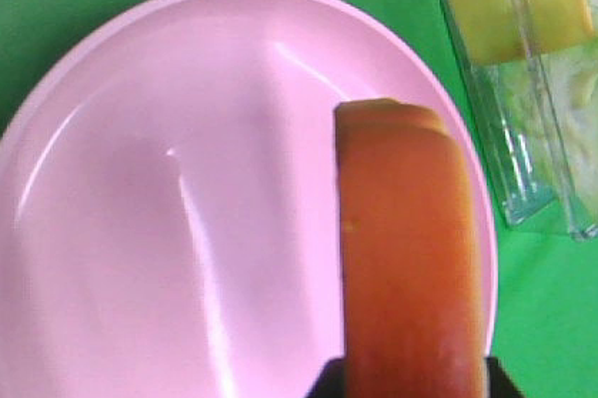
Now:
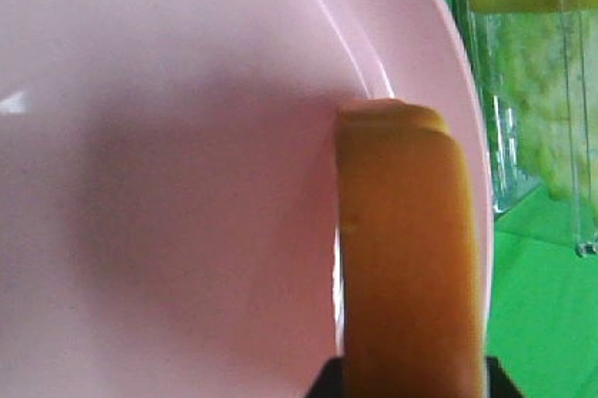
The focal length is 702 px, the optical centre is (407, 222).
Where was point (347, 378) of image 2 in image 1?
on the gripper
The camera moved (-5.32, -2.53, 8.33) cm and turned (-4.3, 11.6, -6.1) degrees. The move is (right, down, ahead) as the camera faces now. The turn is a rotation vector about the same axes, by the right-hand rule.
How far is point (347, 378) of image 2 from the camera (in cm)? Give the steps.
In image 1: it moves with the camera, so can't triangulate
Estimated depth ≈ 8.8 cm
